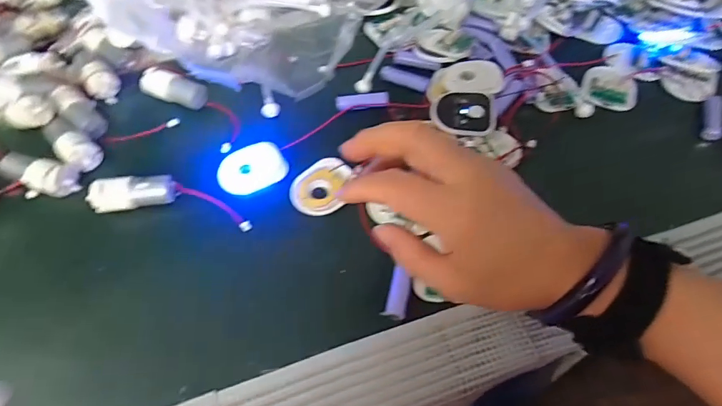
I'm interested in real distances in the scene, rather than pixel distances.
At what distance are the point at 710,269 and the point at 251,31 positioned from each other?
0.453 m

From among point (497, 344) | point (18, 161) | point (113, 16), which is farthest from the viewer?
point (113, 16)

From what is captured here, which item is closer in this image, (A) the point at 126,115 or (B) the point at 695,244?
(B) the point at 695,244

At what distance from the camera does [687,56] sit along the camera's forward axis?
452 millimetres

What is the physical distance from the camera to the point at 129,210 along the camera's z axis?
378 millimetres

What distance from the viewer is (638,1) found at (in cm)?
51.9

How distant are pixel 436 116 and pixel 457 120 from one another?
2.1 cm

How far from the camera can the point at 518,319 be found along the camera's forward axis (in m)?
0.327

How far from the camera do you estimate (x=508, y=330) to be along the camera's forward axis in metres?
0.324

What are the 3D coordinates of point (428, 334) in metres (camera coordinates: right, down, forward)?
(0.048, 0.094, 0.320)

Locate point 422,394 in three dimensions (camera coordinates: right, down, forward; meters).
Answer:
(0.042, 0.130, 0.305)

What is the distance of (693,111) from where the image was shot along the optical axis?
436mm

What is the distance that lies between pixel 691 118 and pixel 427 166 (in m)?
0.354

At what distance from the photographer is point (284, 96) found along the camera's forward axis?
45.4 centimetres

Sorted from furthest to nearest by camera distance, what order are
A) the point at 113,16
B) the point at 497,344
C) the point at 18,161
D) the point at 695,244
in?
the point at 113,16, the point at 18,161, the point at 695,244, the point at 497,344

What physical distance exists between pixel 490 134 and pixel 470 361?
21.4 cm

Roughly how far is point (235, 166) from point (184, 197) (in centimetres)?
5.2

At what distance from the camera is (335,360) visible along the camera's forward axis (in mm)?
313

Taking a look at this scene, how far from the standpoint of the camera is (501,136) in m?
0.427

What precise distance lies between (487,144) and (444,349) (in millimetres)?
190

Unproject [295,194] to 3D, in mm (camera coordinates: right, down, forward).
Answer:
(-56, -8, 388)

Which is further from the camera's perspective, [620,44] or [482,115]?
[620,44]

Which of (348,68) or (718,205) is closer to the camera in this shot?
(718,205)
